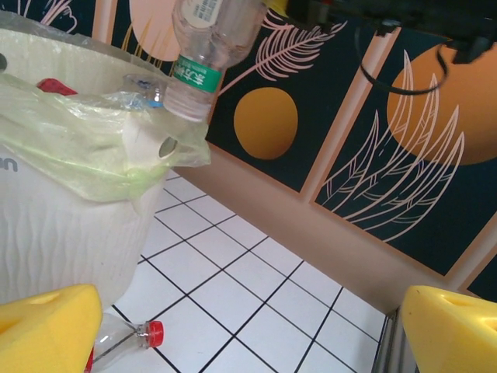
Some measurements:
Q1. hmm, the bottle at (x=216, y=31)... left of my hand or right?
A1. Left

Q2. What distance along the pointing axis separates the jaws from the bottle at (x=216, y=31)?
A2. 20.6 centimetres

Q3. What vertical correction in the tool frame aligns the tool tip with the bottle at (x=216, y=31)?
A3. Up: 7.6 centimetres

